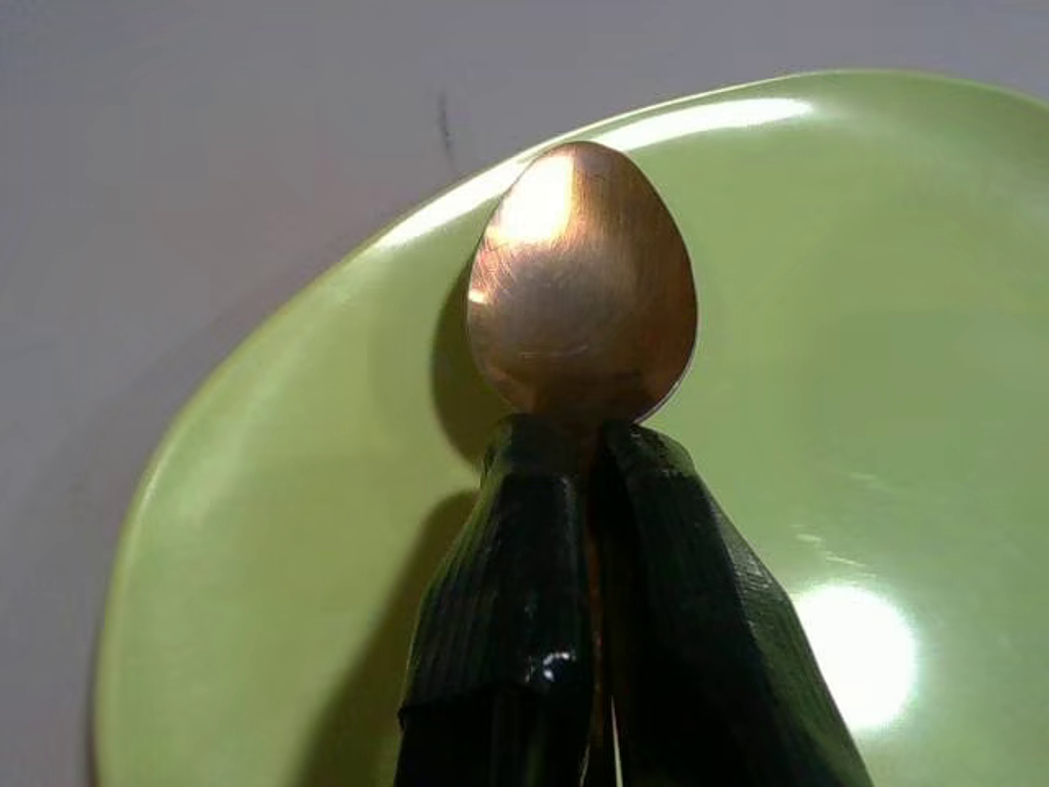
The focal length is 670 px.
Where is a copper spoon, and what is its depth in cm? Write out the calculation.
Pixel: (582, 282)
Edge pixels: (502, 396), (663, 203)
Size in pixels = sqrt((663 - 502)^2 + (396 - 203)^2) = 251 px
Physical size: about 4.6 cm
Depth = focal length * physical size / size in pixels = 670 * 4.6 / 251 = 12.3 cm
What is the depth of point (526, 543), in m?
0.066
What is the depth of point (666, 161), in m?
0.145
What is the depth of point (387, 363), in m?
0.124
